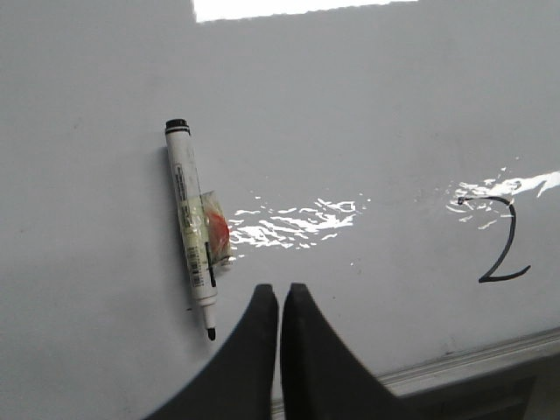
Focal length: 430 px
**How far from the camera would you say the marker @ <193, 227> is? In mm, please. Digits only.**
262

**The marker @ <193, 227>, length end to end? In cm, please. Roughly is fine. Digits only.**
14

